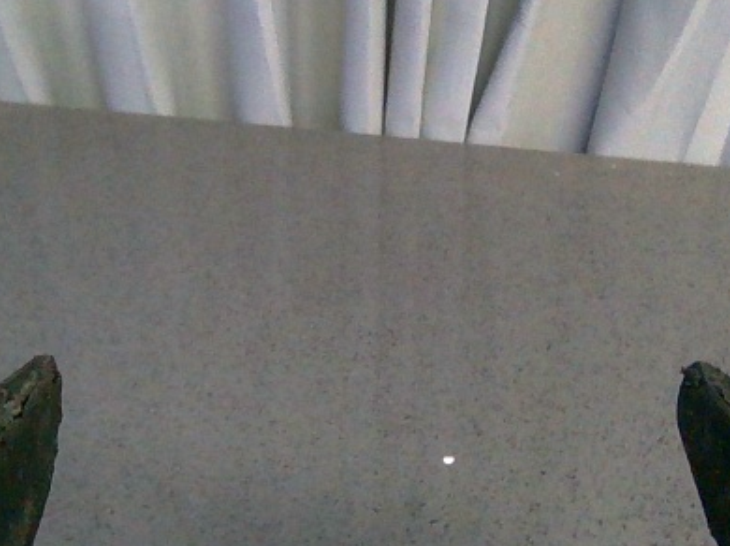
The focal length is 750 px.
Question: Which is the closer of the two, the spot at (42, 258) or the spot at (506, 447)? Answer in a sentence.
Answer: The closer one is the spot at (506, 447).

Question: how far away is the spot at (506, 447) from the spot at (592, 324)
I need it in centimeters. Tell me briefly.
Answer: 11.7 centimetres or so.

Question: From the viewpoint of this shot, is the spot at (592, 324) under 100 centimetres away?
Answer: yes

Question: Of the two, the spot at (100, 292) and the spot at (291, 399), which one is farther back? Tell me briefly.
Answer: The spot at (100, 292), by depth.

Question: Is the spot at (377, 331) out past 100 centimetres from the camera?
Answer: no

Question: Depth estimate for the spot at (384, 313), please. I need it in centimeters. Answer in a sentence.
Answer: I'd say 47.2 centimetres.

